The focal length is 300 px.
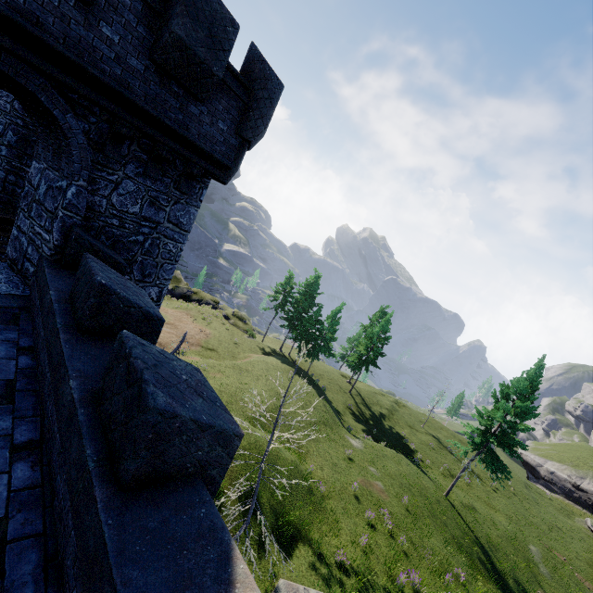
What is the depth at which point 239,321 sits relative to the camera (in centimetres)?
4803

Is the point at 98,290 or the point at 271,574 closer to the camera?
the point at 98,290

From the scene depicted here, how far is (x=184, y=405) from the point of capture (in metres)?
2.87

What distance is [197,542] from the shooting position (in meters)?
2.53

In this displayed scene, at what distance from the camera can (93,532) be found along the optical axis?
2.42 metres

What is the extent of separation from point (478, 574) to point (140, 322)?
94.9 ft

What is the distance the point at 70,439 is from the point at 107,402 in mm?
533

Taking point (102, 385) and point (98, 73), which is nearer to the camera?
point (102, 385)

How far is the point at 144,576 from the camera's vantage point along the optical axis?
2158mm

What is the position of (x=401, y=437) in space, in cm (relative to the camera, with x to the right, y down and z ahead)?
(1340, 1801, 3778)

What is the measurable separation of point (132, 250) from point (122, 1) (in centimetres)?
514

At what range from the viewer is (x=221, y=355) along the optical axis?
35469mm

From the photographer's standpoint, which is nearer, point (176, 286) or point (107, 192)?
point (107, 192)

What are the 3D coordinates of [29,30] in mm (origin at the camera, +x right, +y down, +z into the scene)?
(-4212, -4197, 4672)

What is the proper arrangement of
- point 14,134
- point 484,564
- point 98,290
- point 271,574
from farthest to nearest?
point 484,564, point 271,574, point 14,134, point 98,290

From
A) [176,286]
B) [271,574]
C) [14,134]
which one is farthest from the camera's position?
[176,286]

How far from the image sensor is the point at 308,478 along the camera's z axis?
63.2 feet

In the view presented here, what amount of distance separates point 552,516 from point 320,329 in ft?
114

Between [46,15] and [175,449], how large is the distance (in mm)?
6925

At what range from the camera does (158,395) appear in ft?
8.66

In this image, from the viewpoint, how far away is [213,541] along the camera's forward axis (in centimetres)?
260

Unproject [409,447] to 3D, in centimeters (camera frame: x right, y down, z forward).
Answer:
(1376, 1841, 3625)

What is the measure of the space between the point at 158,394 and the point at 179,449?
639 millimetres
